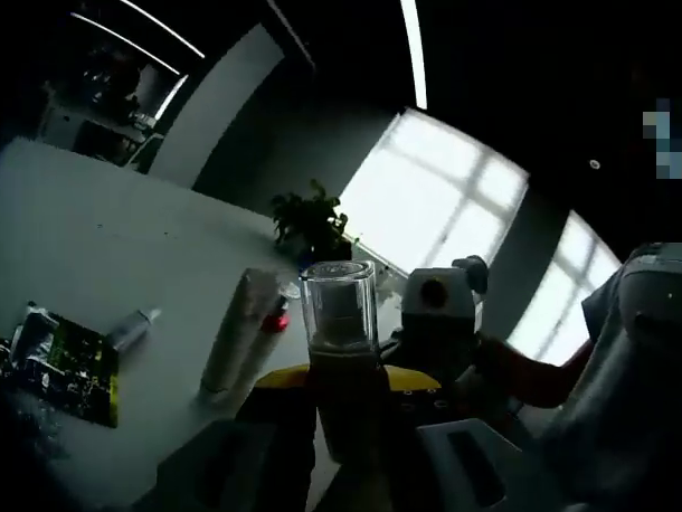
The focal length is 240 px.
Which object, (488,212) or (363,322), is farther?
(488,212)

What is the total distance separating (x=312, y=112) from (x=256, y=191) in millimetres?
1312

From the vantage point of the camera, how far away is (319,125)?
2729mm

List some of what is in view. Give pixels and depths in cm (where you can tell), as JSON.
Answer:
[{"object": "green packet", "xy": [64, 364]}, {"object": "white tube", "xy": [237, 332], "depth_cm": 18.6}, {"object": "clear-capped bottle", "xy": [341, 328]}, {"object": "white table", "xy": [97, 237]}]

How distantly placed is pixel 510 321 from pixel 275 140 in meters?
3.60

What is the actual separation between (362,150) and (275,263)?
220.6cm

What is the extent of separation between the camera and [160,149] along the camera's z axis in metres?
1.85

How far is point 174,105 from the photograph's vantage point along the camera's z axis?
71.99 inches

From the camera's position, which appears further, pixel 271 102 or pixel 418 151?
pixel 271 102

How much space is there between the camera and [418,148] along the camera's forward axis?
7.992 feet

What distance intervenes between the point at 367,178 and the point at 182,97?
2.46 metres

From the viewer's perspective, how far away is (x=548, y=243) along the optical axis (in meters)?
1.87

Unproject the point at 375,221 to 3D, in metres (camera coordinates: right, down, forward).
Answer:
(0.368, -0.370, 2.534)

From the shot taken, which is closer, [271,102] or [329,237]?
[329,237]

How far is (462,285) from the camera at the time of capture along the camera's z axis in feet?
0.62

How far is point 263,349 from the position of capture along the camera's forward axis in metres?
0.24

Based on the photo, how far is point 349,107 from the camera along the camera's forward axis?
8.711 feet

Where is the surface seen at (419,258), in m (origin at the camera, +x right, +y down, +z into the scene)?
(0.822, 0.028, 2.382)
